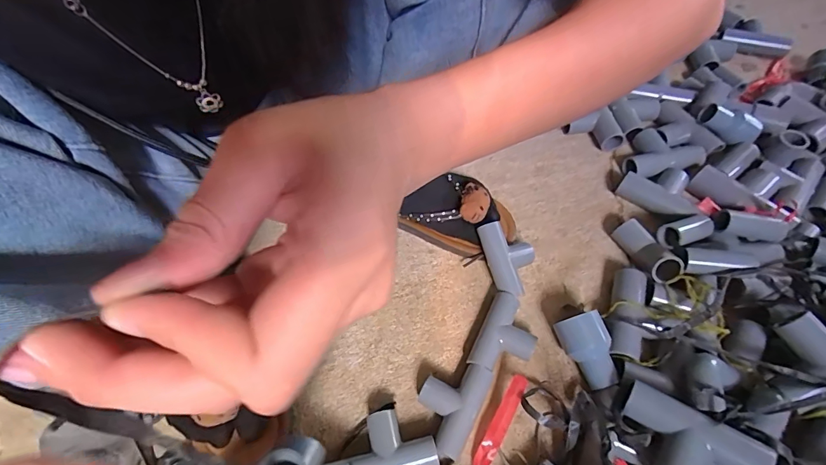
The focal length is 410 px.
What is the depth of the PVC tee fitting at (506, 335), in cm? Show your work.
Edge pixels: (514, 296), (483, 367)
Real size ≈ 8.2 cm
Apparent size = √((514 - 483)² + (367 - 296)²) = 77 px
Depth = focal length × real size / apparent size = 410 × 8.2 / 77 = 43.7 cm
